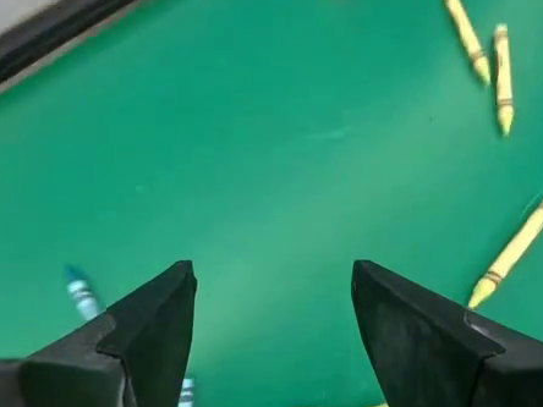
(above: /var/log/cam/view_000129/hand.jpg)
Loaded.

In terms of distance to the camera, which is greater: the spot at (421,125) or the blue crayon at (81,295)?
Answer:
The spot at (421,125)
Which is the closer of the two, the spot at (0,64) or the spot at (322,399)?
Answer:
The spot at (322,399)
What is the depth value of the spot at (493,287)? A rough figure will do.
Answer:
~24 cm
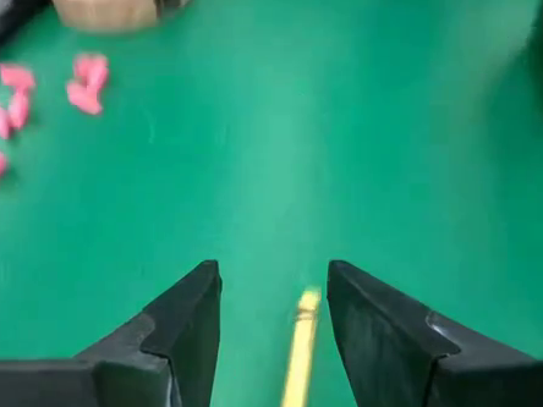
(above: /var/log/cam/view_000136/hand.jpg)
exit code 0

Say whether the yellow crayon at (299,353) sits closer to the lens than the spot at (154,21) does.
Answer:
Yes
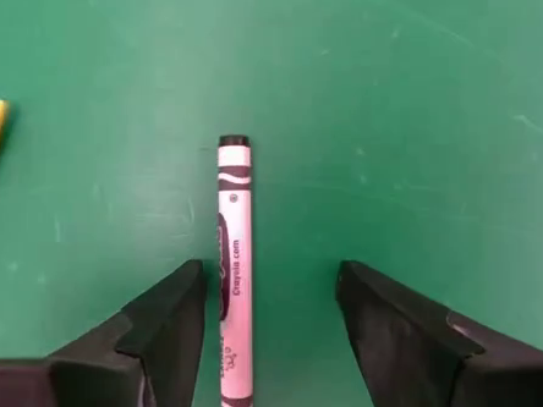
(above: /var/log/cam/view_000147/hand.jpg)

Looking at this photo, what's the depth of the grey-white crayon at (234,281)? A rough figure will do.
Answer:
~11 cm
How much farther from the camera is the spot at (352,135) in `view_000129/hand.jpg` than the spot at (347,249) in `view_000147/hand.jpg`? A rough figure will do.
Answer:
16 cm
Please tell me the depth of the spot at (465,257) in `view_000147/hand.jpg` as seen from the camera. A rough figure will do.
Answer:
~12 cm
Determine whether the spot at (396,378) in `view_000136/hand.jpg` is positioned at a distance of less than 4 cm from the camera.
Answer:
No
